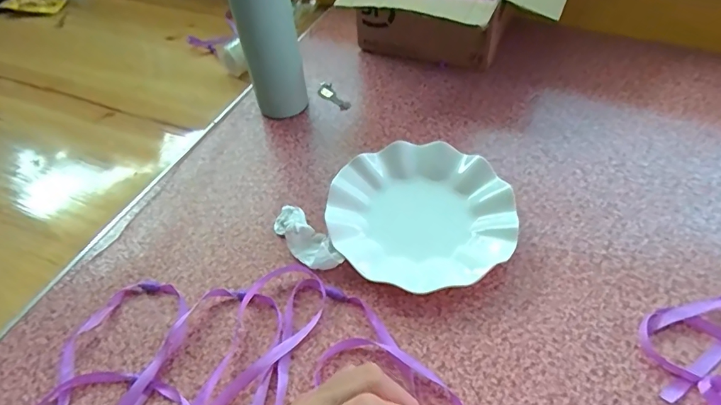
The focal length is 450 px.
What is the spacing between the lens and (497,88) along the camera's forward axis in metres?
0.596

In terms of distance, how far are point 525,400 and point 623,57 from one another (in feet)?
1.652

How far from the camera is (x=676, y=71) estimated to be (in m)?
0.594

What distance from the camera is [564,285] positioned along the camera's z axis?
408 mm

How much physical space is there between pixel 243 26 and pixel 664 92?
0.521m

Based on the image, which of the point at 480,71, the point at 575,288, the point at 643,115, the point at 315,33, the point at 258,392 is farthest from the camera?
the point at 315,33

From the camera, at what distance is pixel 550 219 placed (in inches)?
17.95

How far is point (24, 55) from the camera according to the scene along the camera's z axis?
924 millimetres

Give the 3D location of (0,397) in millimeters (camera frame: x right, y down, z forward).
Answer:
(-300, 163, 373)

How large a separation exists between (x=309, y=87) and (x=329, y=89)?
0.094 feet

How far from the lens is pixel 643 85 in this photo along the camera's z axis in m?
0.582

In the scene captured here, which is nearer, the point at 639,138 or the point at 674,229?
the point at 674,229

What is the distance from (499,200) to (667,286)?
0.163m

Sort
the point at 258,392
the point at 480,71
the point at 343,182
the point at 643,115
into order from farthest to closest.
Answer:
the point at 480,71
the point at 643,115
the point at 343,182
the point at 258,392

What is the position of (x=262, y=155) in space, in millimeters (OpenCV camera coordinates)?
(-119, -57, 543)

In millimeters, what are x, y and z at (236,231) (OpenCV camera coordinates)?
(-130, 31, 469)

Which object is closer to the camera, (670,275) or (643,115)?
(670,275)

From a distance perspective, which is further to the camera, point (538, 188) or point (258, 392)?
point (538, 188)

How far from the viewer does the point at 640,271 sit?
0.413 meters

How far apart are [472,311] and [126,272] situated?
336 mm

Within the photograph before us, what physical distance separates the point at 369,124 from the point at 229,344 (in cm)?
31.0

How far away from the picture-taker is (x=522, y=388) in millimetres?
354

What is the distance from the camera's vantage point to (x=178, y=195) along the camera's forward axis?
50.8cm
